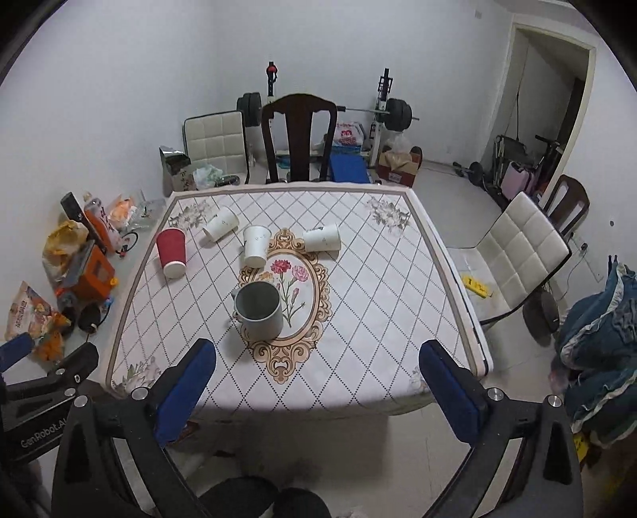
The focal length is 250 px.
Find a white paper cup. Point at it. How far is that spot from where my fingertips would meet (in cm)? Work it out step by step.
Where the fingertips would meet: pixel (318, 338), depth ~ 12.9 cm
White paper cup: pixel (221, 228), depth ~ 63.5 cm
Ahead = object depth - fingertip depth = 63.5 - 12.9 = 50.6 cm
Right of the fingertips ~ -26.3 cm
Down from the fingertips ~ -15.3 cm
Distance = sqrt(ahead**2 + right**2 + down**2) = sqrt(50.6**2 + (-26.3)**2 + (-15.3)**2) = 59.0 cm
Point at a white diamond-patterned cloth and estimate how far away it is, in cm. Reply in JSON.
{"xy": [382, 319], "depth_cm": 52.9}
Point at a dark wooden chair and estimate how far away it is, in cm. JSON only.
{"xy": [299, 136], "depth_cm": 126.4}
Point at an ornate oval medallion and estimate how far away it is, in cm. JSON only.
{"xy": [315, 295], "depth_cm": 56.3}
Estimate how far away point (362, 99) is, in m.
1.99
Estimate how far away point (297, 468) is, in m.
0.82
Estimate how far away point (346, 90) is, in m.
1.91
